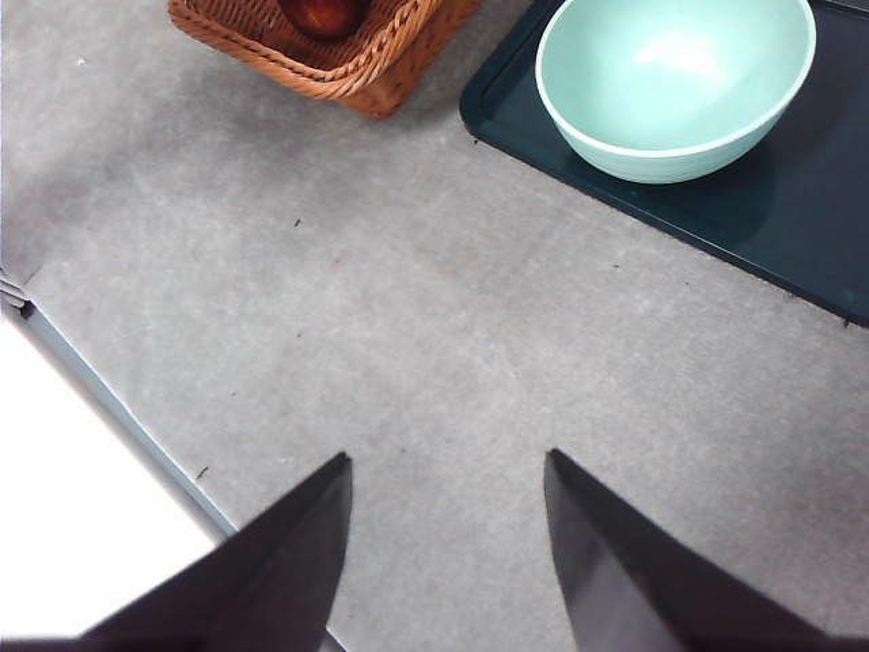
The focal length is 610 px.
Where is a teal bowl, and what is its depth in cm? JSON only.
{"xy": [661, 88], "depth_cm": 33.6}
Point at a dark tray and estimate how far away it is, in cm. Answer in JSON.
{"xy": [782, 213], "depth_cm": 29.5}
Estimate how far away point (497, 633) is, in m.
0.268
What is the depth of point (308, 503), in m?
0.099
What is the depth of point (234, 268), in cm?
38.7
